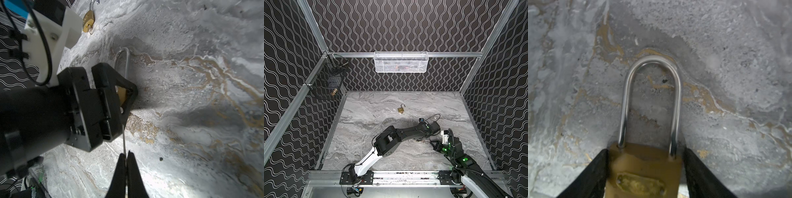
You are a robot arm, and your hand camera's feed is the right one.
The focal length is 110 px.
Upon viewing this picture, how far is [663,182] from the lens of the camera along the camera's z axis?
87 mm

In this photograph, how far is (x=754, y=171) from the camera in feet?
0.37

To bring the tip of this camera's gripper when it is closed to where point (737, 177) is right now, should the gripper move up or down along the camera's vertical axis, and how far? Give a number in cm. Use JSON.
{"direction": "down", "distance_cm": 1.9}

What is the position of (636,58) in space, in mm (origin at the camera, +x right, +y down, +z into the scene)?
(-20, -32, 90)

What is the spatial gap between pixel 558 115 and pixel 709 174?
12.2cm

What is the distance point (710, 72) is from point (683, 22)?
4.6cm

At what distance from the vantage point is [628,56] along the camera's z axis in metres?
0.09

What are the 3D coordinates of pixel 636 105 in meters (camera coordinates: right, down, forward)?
(-0.020, 0.005, 0.094)

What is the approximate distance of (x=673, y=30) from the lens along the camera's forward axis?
0.300 feet

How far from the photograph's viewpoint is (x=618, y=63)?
0.292 ft

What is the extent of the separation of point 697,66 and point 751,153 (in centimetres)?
8.6

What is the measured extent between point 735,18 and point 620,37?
9.7cm

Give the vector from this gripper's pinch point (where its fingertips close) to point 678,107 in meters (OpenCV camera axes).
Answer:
(0.027, -0.039, 0.002)

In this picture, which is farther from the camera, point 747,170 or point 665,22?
point 747,170

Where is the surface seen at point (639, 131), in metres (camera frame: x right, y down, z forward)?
(-0.018, 0.027, 0.097)

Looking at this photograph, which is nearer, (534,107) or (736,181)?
(534,107)

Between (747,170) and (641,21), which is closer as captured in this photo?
(641,21)

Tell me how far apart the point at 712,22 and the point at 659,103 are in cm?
7.7

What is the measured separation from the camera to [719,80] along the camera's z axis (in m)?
0.10

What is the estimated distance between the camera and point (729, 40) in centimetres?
9.7

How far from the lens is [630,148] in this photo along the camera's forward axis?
0.300ft

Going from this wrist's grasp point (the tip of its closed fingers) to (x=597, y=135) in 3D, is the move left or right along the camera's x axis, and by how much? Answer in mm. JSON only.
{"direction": "left", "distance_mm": 43}

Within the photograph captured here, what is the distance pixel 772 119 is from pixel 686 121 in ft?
0.24

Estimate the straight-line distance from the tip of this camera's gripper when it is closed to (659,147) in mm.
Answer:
14

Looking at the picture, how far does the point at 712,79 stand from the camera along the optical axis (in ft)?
0.33
